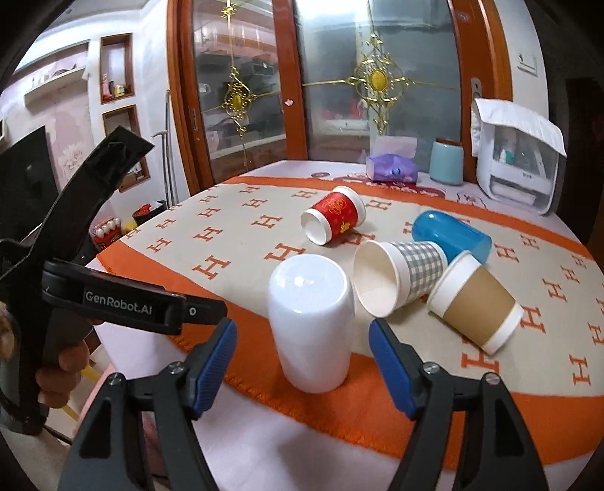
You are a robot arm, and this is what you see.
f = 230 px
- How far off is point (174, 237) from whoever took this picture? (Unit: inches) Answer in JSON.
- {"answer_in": 16}
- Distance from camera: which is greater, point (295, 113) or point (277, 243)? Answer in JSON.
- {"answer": "point (295, 113)"}
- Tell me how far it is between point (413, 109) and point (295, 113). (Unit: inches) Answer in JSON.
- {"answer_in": 18}
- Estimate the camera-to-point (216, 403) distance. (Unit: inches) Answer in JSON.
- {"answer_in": 6}
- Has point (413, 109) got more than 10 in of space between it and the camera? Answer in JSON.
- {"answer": true}
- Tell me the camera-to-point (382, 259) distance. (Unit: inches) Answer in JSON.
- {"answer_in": 8}
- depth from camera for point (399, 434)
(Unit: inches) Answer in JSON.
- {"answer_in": 5}
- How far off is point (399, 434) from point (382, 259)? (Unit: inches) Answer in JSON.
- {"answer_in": 6}
